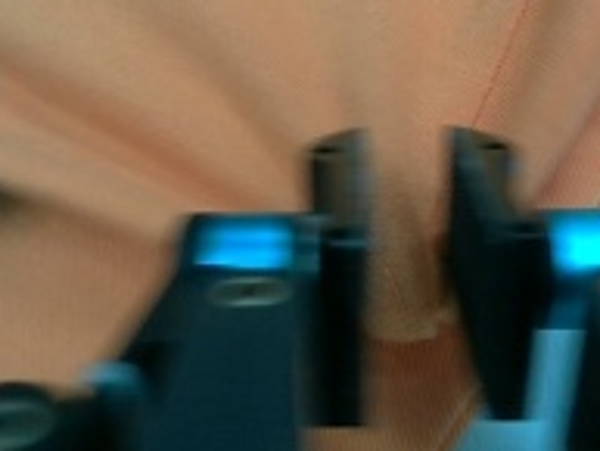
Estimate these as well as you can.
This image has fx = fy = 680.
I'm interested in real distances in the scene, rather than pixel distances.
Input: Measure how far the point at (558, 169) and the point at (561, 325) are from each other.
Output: 0.043 m.
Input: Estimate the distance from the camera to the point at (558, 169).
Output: 0.116 m.
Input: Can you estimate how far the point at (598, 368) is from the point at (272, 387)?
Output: 0.034 m.
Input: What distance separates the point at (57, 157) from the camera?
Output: 0.165 m.
